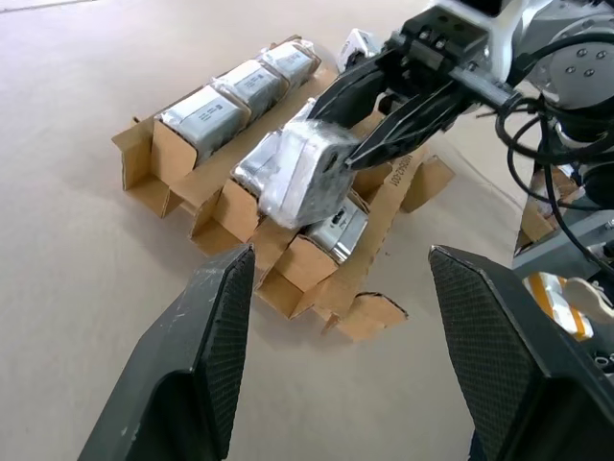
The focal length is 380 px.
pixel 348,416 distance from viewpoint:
18.9 centimetres.
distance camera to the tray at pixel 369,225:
22.1 centimetres.
